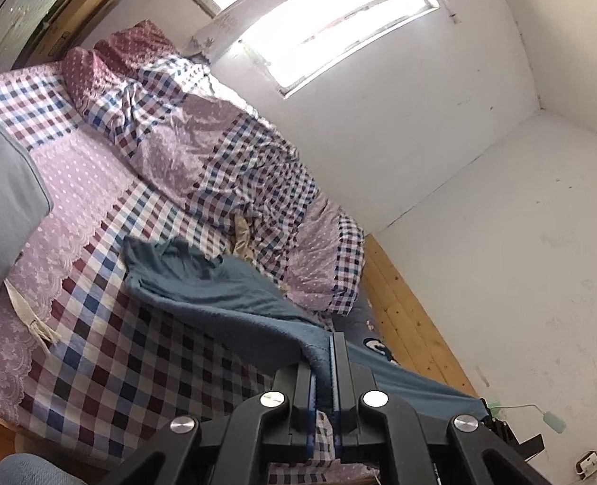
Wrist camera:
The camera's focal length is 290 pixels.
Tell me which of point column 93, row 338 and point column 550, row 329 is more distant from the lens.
Point column 550, row 329.
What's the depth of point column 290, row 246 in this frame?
1.25 meters.
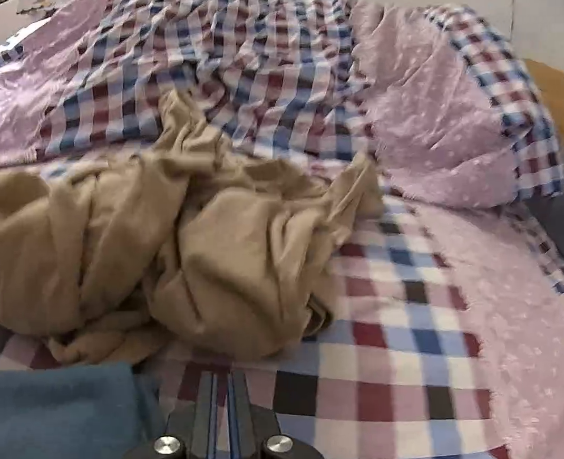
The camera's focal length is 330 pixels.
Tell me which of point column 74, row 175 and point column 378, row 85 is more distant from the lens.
Point column 378, row 85.
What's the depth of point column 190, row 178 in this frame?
0.17 meters.
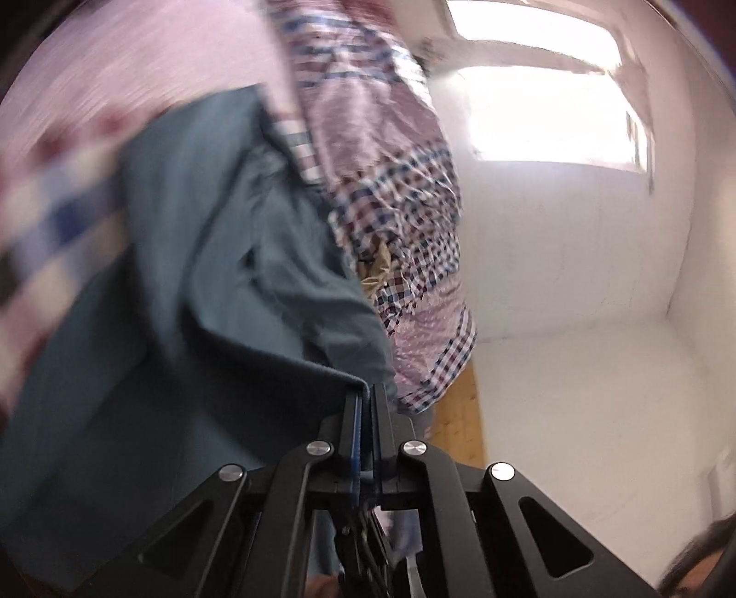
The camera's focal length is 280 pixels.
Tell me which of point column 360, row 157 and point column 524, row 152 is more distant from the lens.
Point column 524, row 152.
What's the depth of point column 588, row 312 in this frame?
1.51 meters.
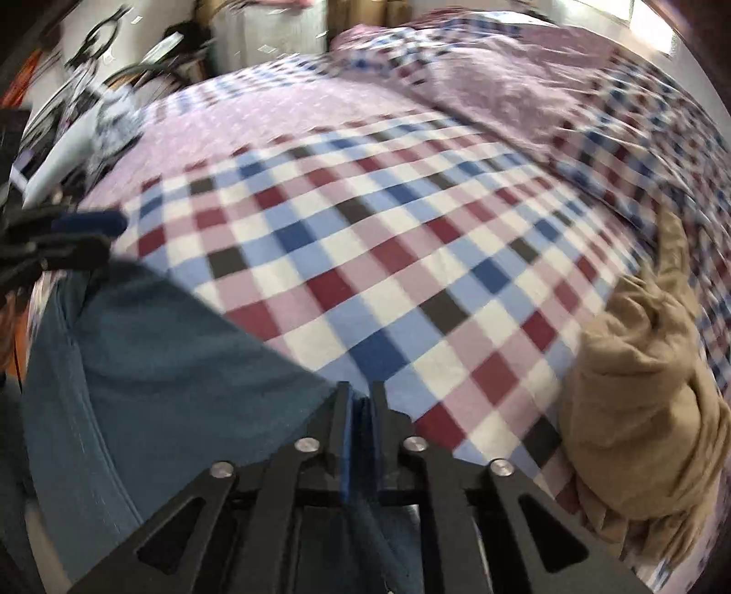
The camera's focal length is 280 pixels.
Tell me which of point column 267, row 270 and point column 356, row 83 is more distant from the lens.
Point column 356, row 83.
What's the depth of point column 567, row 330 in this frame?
0.15 meters.
